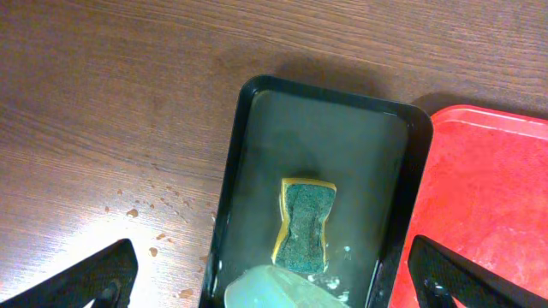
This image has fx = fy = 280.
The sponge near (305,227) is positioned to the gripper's right.
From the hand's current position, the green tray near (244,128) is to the left.
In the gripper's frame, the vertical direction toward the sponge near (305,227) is down.
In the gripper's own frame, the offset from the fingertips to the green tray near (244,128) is 1.3 inches to the left, 1.4 inches down and 8.5 inches forward.
